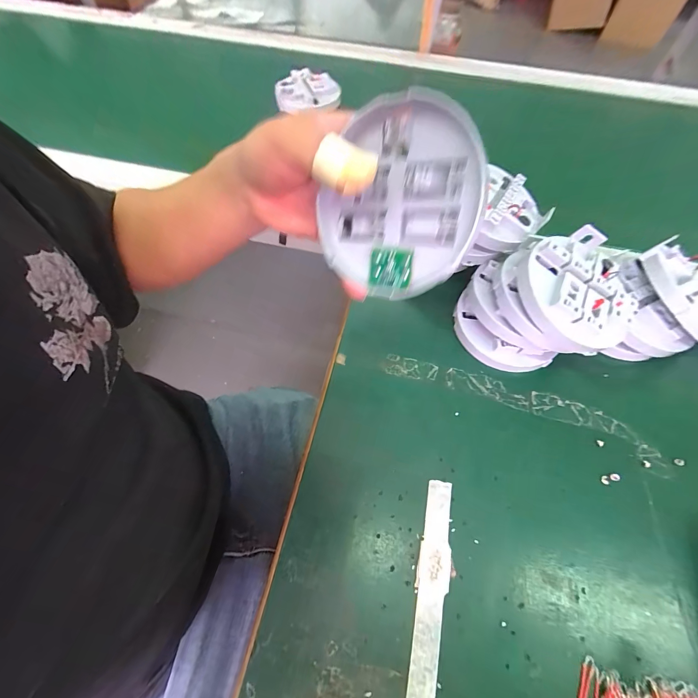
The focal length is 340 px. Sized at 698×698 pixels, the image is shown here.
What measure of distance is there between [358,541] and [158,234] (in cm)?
32.2

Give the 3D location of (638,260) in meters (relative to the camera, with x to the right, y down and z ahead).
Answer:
(0.280, -0.086, 0.326)

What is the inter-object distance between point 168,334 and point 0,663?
1.440 ft

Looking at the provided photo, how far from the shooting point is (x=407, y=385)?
12.41 inches

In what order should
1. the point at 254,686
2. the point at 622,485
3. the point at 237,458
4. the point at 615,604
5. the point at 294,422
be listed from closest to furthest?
the point at 254,686 < the point at 615,604 < the point at 622,485 < the point at 237,458 < the point at 294,422

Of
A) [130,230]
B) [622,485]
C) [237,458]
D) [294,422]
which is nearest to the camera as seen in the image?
[622,485]

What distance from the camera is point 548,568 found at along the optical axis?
24.9 cm

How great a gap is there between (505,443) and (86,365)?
12.58 inches

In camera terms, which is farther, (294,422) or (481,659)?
(294,422)

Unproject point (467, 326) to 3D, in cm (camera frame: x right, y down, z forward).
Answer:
(11.7, -2.3, 33.4)

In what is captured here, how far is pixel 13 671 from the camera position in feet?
0.60

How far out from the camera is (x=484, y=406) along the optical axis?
305 millimetres

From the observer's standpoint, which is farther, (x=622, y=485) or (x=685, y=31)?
(x=685, y=31)

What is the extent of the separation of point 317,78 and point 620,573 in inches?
26.96

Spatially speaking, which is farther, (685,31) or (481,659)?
(685,31)

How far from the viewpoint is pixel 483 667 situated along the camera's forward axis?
0.22 m

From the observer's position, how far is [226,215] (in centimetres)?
27.1

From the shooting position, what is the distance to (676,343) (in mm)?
306

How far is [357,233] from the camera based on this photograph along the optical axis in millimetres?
221

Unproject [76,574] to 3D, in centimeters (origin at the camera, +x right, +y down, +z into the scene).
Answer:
(-17.5, 14.5, 21.8)

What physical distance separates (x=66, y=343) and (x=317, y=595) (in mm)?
235

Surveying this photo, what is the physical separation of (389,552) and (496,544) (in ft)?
0.27

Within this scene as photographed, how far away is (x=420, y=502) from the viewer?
0.879ft
